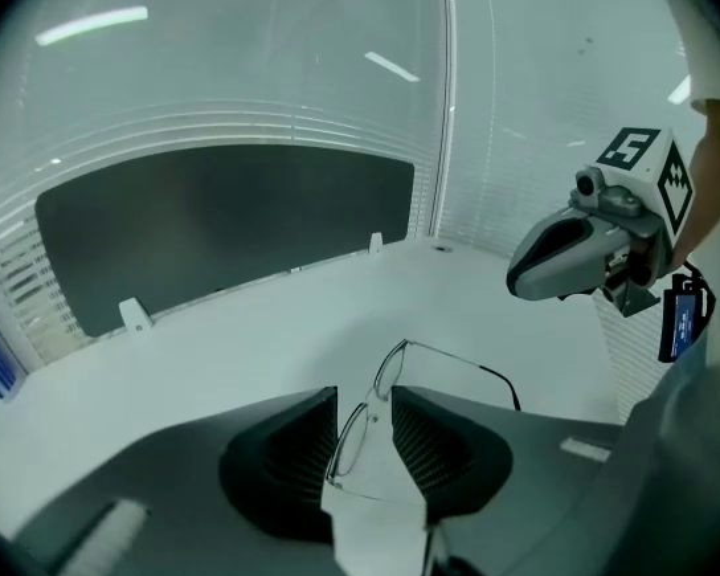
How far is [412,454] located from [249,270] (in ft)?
1.25

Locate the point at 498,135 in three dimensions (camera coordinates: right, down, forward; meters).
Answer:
(0.467, -0.525, 0.500)

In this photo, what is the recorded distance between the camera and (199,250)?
278mm

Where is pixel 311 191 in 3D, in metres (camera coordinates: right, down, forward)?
(-0.097, -0.194, 0.373)

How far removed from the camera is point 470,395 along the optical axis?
0.19 m

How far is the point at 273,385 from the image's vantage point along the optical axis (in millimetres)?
192

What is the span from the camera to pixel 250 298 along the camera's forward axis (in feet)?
1.10

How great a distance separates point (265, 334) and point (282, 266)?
17.9 cm

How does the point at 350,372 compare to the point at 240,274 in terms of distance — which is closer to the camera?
the point at 350,372

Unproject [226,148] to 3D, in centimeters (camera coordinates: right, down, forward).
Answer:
(-20.9, -21.8, 24.4)

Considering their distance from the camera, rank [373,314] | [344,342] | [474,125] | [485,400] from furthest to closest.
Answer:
1. [474,125]
2. [373,314]
3. [344,342]
4. [485,400]

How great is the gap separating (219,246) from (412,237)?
0.62 m

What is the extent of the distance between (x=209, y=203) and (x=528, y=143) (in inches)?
34.10

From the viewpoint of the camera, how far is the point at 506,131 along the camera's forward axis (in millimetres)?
475

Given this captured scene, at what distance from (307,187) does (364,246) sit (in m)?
0.23

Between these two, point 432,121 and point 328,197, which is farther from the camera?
point 432,121

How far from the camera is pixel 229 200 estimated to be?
282mm

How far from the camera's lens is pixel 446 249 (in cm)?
63.3

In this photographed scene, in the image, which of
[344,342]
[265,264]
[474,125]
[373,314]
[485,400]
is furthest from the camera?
[474,125]

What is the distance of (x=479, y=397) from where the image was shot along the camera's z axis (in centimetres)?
18.2

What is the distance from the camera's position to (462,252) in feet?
2.05

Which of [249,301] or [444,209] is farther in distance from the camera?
[444,209]

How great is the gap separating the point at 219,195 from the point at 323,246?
0.780ft
